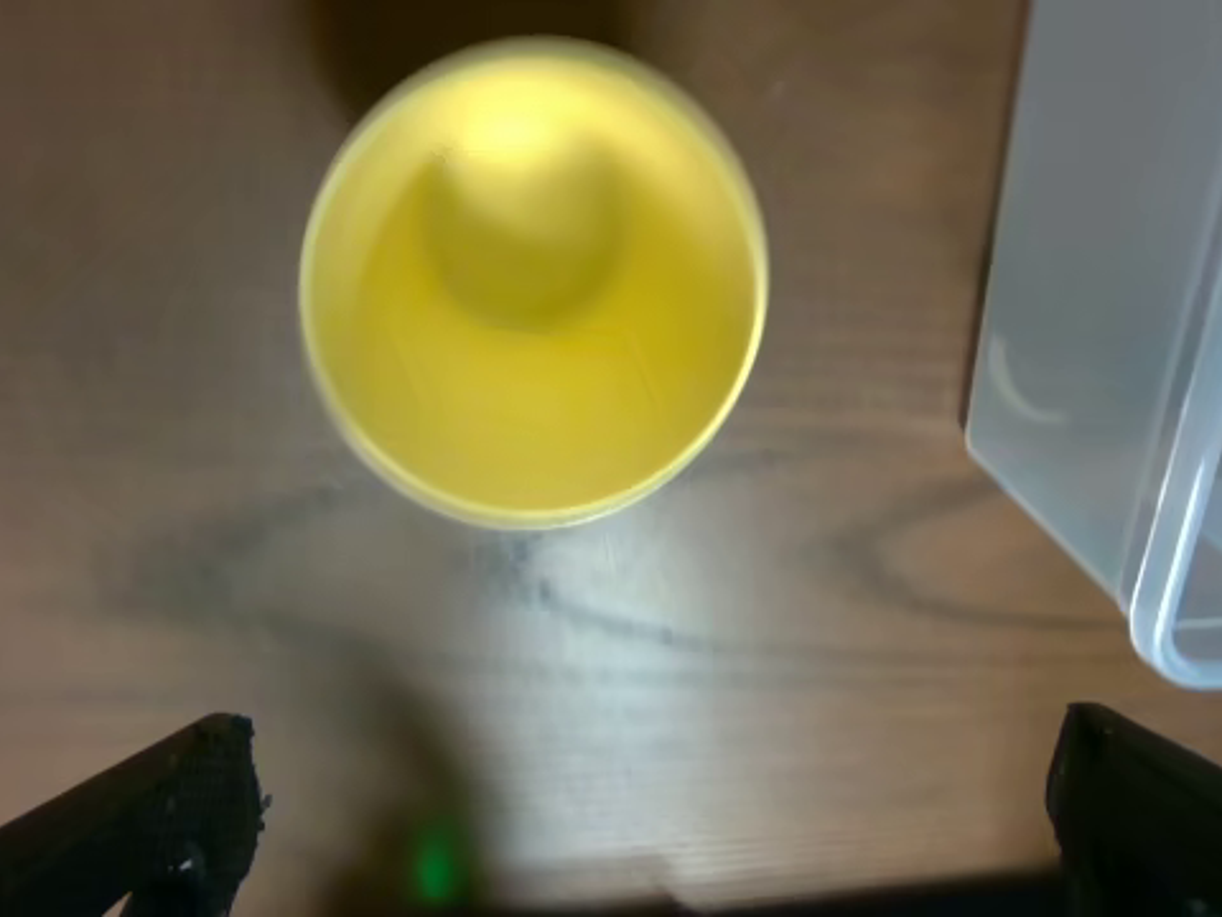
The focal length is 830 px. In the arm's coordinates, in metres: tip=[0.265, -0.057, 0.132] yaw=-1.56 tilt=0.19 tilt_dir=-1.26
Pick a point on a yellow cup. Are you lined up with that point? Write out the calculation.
Yellow cup: pixel (533, 284)
Where the gripper would land: (576, 522)
Gap right in the picture ≈ -0.002 m
Gap up in the picture ≈ 0.027 m
Picture right, in the arm's axes = (cos(yaw), sin(yaw)) = (cos(-1.56), sin(-1.56)) = (0.011, -1.000)
Picture up, in the arm's axes = (-sin(yaw), cos(yaw)) = (1.000, 0.011)
Move = gap right * picture right + gap up * picture up = -0.002 * (0.011, -1.000) + 0.027 * (1.000, 0.011) = (0.027, 0.002) m
Goal = tip + move = (0.265, -0.057) + (0.027, 0.002) = (0.292, -0.055) m
Length of the move = sqrt(0.027^2 + 0.002^2) = 0.027 m
Lined up (within 0.02 m)? 0.027 >= 0.02, so no
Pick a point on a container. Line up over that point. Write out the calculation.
Container: pixel (1205, 424)
Where the gripper would land: (576, 522)
Gap right in the picture ≈ 0.120 m
Gap up in the picture ≈ 0.015 m
Picture right, in the arm's axes = (cos(yaw), sin(yaw)) = (cos(-1.56), sin(-1.56)) = (0.011, -1.000)
Picture up, in the arm's axes = (-sin(yaw), cos(yaw)) = (1.000, 0.011)
Move = gap right * picture right + gap up * picture up = 0.120 * (0.011, -1.000) + 0.015 * (1.000, 0.011) = (0.016, -0.120) m
Goal = tip + move = (0.265, -0.057) + (0.016, -0.120) = (0.281, -0.177) m
Length of the move = sqrt(0.016^2 + (-0.120)^2) = 0.121 m
Lined up already (within 0.02 m)? 0.121 >= 0.02, so no
